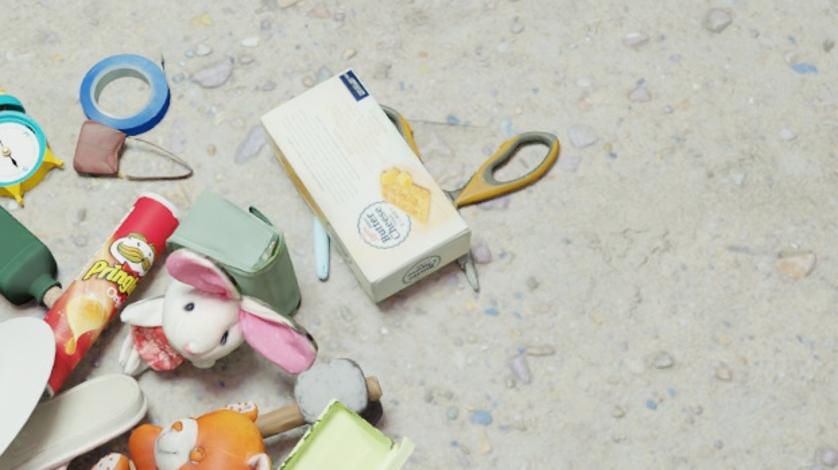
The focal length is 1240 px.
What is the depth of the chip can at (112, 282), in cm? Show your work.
Edges: (178, 214), (45, 391)
Physical size parallel to the image plane ≈ 20.6 cm
Apparent size = √((178 − 45)² + (391 − 214)²) = 221 px
Distance = focal length × physical size ÷ apparent size = 1240 × 20.6 ÷ 221 = 115.6 cm
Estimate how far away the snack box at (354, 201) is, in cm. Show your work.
Edges: (308, 89), (430, 276)
Physical size parallel to the image plane ≈ 20.9 cm
Apparent size = √((430 − 308)² + (276 − 89)²) = 223 px
Distance = focal length × physical size ÷ apparent size = 1240 × 20.9 ÷ 223 = 116.2 cm
